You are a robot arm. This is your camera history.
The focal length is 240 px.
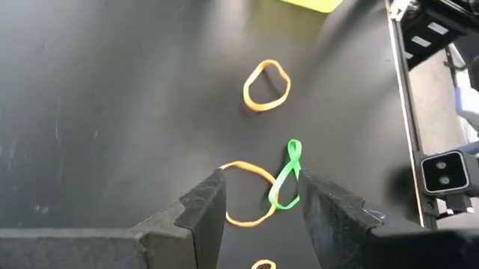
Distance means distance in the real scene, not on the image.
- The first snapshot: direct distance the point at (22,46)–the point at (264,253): 268 mm
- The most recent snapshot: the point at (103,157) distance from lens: 190 mm
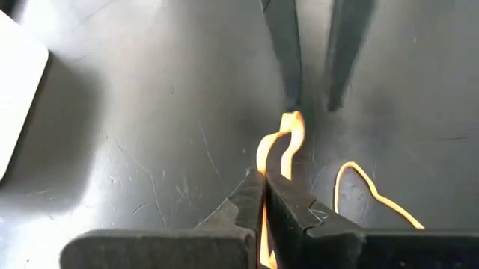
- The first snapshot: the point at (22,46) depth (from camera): 203 mm
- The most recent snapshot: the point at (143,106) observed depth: 228 mm
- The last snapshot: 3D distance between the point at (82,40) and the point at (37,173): 159 mm
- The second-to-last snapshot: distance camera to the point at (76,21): 228 mm
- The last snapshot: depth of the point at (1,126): 236 mm
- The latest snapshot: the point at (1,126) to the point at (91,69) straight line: 99 mm
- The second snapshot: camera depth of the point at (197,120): 208 mm
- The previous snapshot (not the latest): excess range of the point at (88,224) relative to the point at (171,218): 108 mm
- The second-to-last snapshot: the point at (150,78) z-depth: 230 mm
